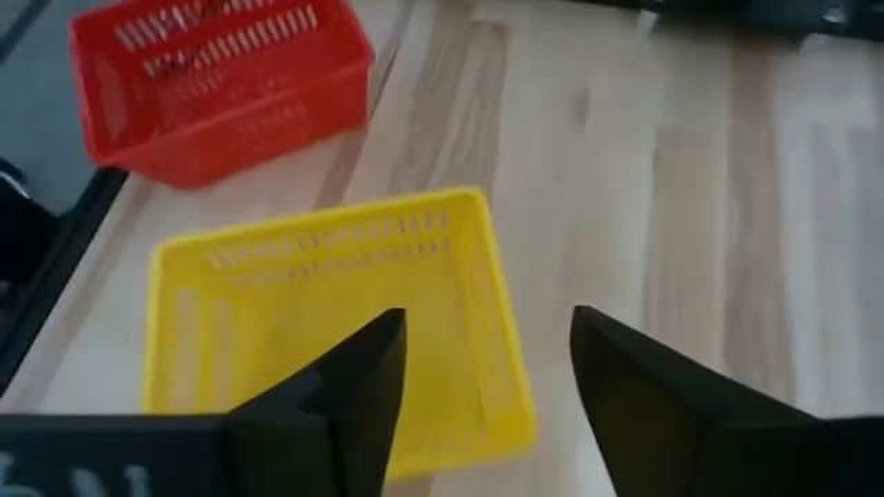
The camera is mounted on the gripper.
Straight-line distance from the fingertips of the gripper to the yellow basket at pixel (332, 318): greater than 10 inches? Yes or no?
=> no
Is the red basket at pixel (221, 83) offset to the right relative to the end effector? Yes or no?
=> no
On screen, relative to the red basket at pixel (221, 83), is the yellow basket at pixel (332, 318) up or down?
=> down
